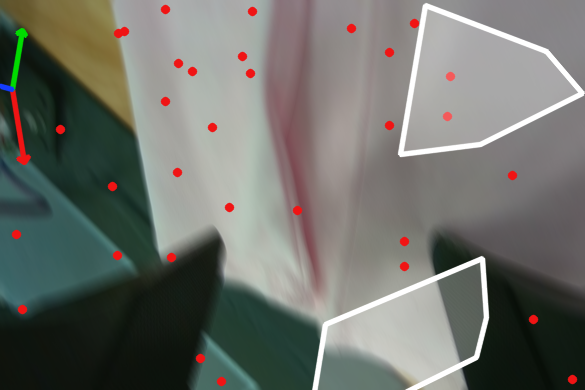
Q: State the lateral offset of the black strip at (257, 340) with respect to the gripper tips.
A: left by 5.2 cm
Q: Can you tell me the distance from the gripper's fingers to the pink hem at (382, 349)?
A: 9.1 cm
